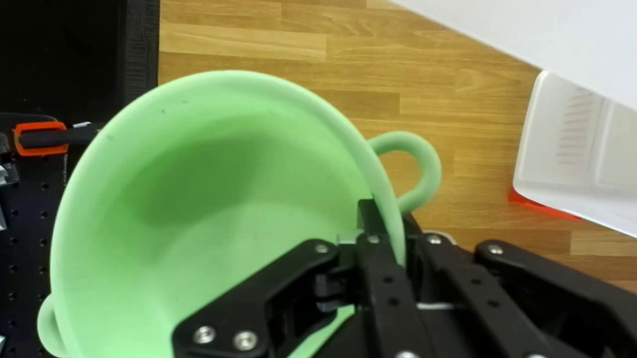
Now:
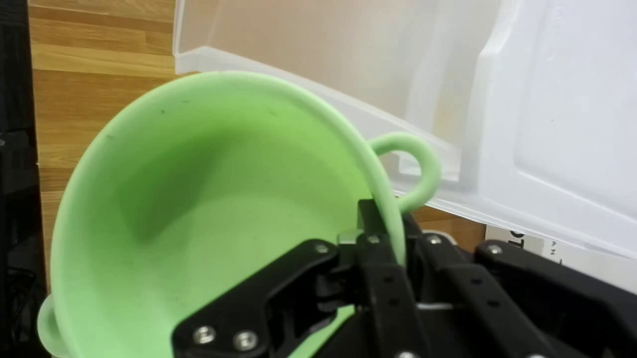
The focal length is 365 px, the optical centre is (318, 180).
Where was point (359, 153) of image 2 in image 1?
moved
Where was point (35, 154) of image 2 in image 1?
hidden
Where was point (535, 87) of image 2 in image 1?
out of view
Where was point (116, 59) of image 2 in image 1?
[245, 38]
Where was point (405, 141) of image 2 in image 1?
moved
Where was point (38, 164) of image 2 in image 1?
hidden
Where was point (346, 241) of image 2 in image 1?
moved
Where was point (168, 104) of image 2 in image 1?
moved
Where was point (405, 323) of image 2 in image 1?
on the gripper
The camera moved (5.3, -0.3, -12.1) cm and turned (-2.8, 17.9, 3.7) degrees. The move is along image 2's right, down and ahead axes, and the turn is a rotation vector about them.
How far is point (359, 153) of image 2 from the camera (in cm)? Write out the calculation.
Match in image 1: it moved, so can't triangulate
Depth ≈ 14.3 cm
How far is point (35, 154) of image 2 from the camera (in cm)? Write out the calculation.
Match in image 1: hidden, so can't triangulate
Depth ≈ 40.3 cm
